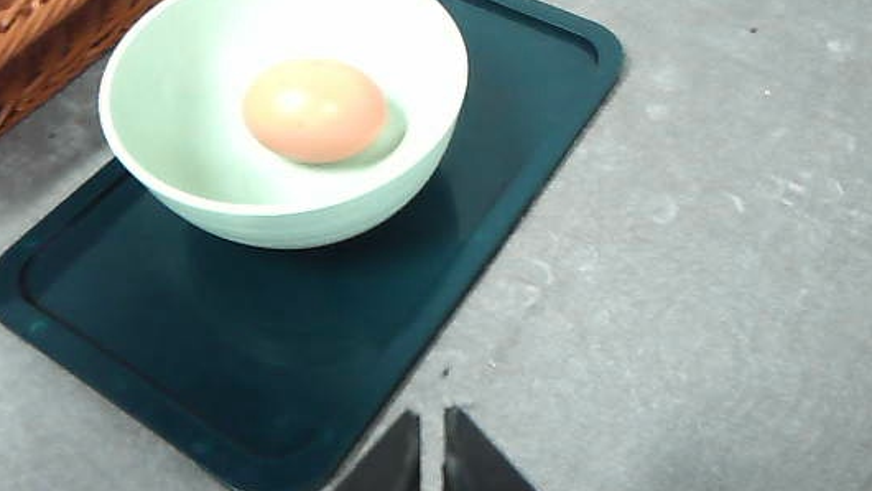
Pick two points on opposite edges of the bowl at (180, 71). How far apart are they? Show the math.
Actual size ≈ 12.5 cm
Edge pixels: (118, 44), (444, 148)
Size in pixels = √((444 − 118)² + (148 − 44)²) = 342 px
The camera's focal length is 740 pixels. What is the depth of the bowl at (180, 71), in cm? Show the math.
Depth = focal length × actual size / size in pixels = 740 × 12.5 / 342 = 27.0 cm
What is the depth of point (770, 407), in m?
0.27
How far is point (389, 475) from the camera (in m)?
0.10
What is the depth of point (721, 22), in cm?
37.5
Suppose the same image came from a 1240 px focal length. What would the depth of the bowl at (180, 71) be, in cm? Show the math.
Depth = focal length × actual size / size in pixels = 1240 × 12.5 / 342 = 45.3 cm
